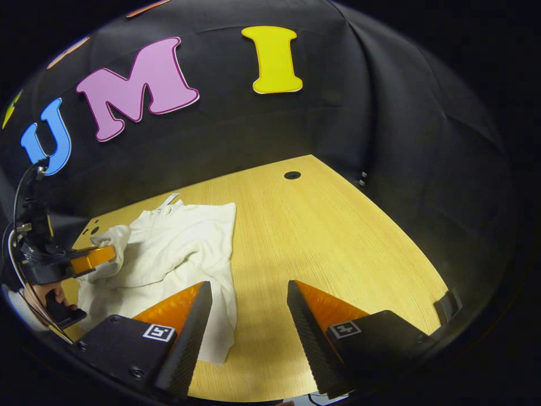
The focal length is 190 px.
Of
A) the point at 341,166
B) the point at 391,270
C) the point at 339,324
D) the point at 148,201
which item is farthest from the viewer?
the point at 341,166

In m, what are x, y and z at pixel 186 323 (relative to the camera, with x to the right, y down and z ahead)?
(-0.045, 0.079, 0.074)

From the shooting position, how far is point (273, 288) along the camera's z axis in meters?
0.280

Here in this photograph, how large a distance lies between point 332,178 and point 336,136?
249 millimetres

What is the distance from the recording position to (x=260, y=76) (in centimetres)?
41.8

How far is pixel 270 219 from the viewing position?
44.0 cm

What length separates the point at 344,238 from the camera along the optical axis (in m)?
0.352

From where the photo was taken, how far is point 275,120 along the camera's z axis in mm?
565

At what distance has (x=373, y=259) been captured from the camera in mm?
294

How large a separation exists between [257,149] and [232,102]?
0.219 metres

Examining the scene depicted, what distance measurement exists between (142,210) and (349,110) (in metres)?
0.930

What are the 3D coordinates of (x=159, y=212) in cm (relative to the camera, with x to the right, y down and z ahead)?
(-37.8, 3.5, 54.3)

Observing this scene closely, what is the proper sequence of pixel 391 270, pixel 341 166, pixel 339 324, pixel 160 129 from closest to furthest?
1. pixel 339 324
2. pixel 391 270
3. pixel 160 129
4. pixel 341 166

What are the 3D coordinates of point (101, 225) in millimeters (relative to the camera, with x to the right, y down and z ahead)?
(-762, 111, 553)

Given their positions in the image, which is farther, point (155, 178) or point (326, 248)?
point (155, 178)

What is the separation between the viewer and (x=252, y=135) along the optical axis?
581 mm

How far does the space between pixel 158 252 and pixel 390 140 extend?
33.75 inches

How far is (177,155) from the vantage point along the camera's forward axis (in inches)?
21.35

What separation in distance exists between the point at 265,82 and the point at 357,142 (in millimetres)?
463

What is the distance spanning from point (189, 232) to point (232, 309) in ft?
0.769

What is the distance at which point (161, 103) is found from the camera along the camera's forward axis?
377 millimetres

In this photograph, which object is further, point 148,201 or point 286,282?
point 148,201

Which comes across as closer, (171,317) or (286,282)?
(171,317)
